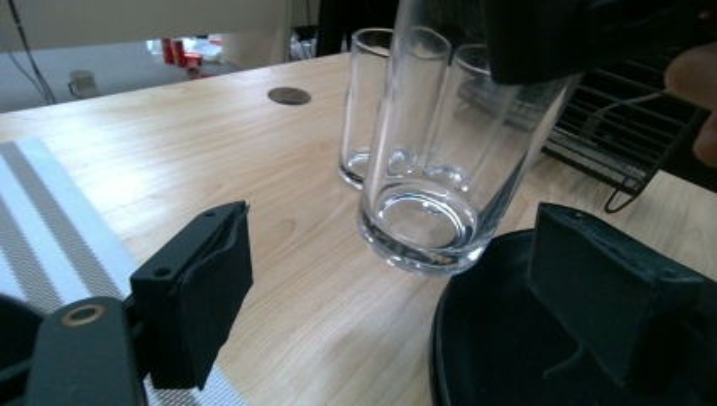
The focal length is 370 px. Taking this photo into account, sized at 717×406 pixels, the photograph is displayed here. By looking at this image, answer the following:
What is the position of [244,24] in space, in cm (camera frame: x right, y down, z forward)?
(-51.2, -80.5, 164.5)

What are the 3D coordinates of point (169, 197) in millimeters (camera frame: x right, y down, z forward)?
(-132, -4, 257)

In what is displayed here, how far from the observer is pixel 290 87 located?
435mm

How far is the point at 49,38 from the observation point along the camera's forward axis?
3.815 feet

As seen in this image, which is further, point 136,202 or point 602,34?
point 136,202

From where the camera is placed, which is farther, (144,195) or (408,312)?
(144,195)

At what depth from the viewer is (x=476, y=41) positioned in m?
0.100

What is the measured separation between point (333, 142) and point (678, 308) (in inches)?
12.08

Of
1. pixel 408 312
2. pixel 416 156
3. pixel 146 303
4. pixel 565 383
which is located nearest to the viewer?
pixel 146 303

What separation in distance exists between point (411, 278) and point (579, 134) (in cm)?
26.9

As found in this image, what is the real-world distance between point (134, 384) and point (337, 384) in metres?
0.143

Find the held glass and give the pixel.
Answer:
[440, 170]

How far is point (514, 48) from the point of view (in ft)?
0.281

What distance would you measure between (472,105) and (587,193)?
0.301m

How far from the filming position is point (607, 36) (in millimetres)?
81

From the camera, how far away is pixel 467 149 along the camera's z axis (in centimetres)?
12.0

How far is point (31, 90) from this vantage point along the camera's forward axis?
1.431 m

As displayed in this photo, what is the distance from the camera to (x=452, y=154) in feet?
0.404
